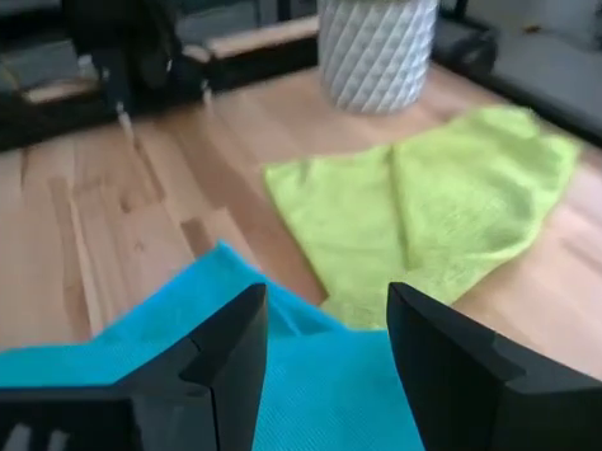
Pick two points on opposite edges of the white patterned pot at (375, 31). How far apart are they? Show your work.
Actual size: about 12.7 cm
Opposite edges: (319, 57), (428, 57)
Apparent size = 428 - 319 = 109 px
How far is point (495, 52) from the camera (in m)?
0.567
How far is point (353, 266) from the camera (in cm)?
32.8
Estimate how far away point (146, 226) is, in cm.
37.9
